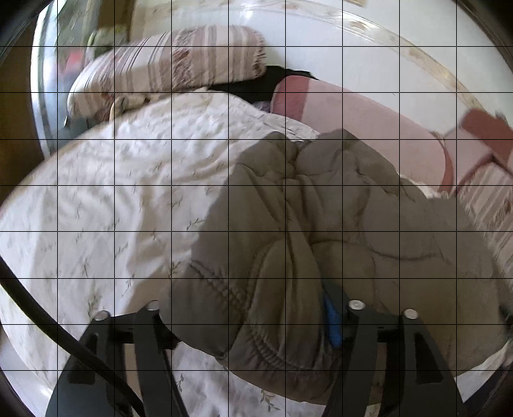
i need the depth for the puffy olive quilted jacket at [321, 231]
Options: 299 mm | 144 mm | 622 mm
144 mm
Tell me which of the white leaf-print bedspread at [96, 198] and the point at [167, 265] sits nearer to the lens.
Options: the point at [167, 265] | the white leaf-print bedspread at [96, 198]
the point at [167, 265]
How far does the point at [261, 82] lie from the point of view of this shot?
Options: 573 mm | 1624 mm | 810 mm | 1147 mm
573 mm
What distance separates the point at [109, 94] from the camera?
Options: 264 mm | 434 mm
434 mm
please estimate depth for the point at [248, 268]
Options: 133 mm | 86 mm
86 mm
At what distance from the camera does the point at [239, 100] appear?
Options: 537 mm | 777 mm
537 mm
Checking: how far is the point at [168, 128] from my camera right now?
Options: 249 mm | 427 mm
427 mm
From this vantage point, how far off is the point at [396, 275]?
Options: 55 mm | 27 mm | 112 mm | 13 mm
112 mm
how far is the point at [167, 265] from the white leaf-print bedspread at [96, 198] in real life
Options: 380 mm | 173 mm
173 mm
